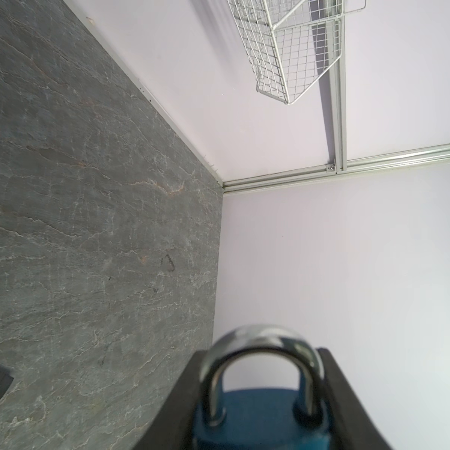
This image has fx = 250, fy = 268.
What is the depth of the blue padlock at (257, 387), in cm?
7.2
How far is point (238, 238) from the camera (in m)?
0.819
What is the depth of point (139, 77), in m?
0.517
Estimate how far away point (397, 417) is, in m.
0.579
